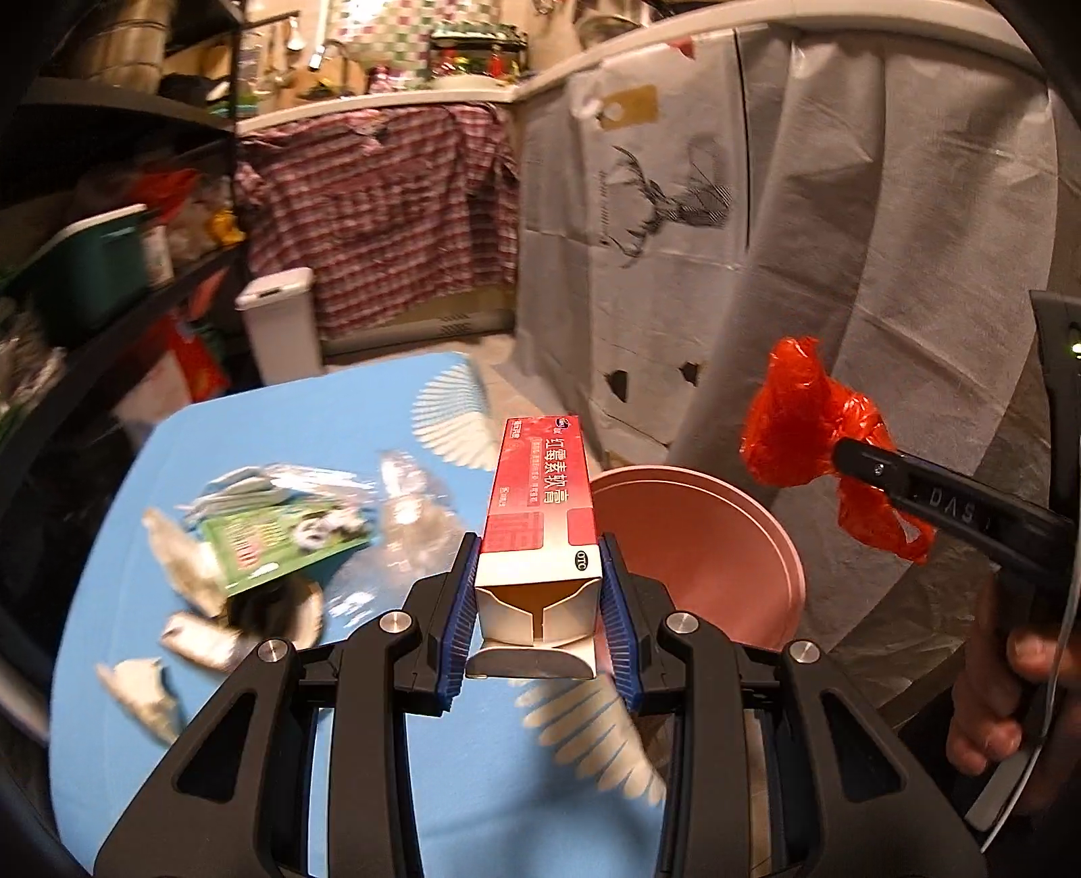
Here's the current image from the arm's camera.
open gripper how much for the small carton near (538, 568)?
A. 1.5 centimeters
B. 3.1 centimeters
B
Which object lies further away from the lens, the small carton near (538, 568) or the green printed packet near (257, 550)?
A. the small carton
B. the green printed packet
B
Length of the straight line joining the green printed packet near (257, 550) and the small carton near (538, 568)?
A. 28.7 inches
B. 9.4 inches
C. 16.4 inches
B
